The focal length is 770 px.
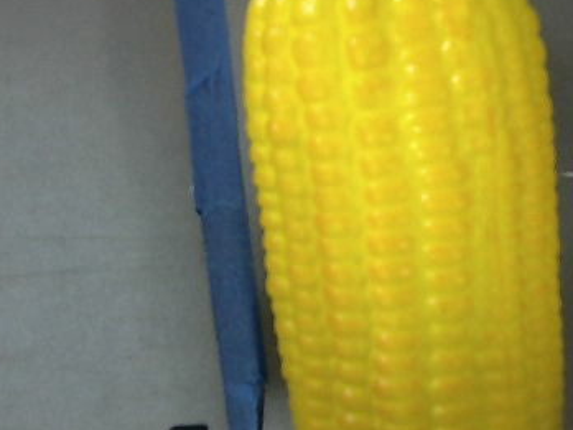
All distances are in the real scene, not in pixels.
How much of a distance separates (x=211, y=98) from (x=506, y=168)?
2.61 inches

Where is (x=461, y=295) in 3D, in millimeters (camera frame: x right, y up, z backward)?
(28, -13, -119)

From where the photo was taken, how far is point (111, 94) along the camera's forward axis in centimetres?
16.0

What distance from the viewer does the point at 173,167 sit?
162 mm

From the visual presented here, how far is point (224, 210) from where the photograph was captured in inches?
6.42

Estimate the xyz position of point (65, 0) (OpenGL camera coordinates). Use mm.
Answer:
(-45, 43, -156)

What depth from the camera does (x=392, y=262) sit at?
0.387 ft

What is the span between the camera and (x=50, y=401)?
0.580ft

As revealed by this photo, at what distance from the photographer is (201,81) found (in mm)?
157

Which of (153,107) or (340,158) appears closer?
(340,158)

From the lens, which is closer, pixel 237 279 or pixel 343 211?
pixel 343 211

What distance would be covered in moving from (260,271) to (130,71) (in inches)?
1.95

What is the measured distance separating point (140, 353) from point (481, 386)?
0.262 ft

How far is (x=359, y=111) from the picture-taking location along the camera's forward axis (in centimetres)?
11.3

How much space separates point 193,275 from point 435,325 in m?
0.06

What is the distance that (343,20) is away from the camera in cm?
11.2

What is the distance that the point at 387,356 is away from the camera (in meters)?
0.12

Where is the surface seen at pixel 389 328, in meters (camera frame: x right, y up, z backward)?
(0.016, -0.018, -0.121)

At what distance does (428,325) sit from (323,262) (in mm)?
19

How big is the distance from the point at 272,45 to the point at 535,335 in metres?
0.07

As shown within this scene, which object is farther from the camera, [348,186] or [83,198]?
[83,198]
